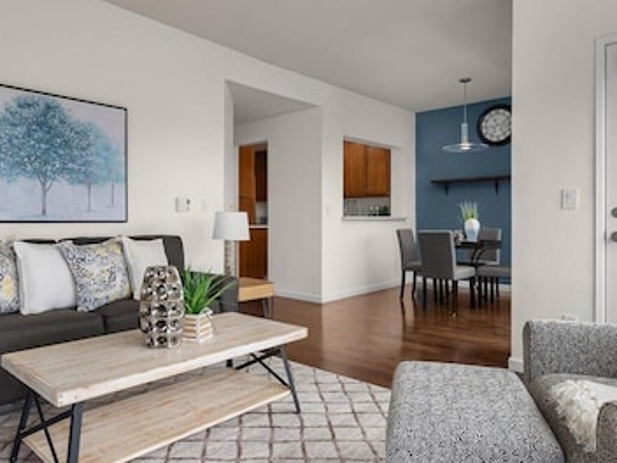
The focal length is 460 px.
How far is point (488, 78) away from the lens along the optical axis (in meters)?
5.49

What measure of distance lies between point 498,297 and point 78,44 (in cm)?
525

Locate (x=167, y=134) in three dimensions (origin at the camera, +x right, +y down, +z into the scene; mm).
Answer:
(-1218, -839, 3878)

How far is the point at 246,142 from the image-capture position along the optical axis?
257 inches

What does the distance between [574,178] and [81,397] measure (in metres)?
2.88

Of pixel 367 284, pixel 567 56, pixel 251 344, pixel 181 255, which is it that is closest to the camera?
pixel 251 344

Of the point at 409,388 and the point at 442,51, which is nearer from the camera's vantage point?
the point at 409,388

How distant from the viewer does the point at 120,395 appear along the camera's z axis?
255 centimetres

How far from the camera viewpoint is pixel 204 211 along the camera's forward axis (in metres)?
4.24

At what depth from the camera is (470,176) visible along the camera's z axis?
6691mm

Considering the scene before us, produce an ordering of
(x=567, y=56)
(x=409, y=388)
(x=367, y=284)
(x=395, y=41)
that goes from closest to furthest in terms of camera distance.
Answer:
(x=409, y=388) < (x=567, y=56) < (x=395, y=41) < (x=367, y=284)

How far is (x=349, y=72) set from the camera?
520 centimetres

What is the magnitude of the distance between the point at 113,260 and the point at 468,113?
18.1 feet

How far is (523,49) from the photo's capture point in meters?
3.03

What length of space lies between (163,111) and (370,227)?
347 centimetres

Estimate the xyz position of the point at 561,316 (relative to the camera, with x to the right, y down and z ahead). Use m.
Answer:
(1.56, 0.52, 2.93)

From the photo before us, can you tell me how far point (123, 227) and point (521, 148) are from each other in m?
2.95

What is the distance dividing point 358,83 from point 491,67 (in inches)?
59.0

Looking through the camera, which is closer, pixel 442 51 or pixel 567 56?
pixel 567 56

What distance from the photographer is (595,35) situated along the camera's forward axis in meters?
2.79

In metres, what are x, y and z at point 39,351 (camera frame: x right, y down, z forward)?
(-1.13, 0.50, 1.89)

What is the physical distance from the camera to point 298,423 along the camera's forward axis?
226 cm

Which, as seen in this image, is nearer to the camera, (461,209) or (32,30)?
(32,30)
